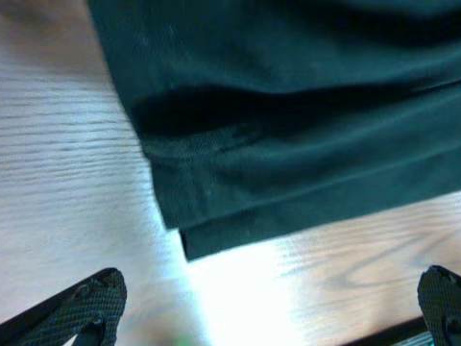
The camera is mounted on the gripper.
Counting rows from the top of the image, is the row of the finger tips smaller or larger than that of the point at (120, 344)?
The row number is smaller for the finger tips.

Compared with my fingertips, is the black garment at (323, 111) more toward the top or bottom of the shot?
The black garment at (323, 111) is nearer the top of the shot than the fingertips.

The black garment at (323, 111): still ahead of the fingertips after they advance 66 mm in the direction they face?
yes

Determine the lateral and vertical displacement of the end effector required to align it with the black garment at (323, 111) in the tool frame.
Go 2.5 cm to the right and 3.1 cm up.

